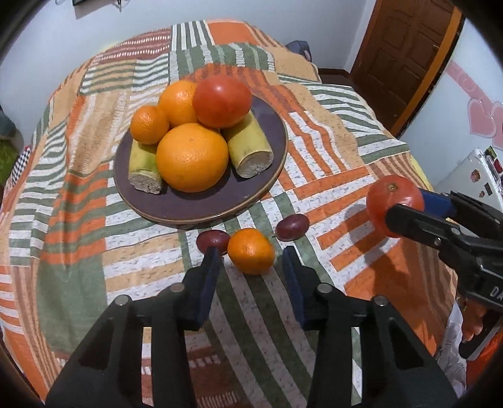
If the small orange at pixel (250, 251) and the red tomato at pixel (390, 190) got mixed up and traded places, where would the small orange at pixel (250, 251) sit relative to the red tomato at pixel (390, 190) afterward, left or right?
Right.
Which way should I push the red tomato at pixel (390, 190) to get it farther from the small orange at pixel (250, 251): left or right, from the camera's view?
Right.
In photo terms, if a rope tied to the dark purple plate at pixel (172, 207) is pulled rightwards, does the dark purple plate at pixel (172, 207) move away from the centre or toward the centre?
Toward the centre.
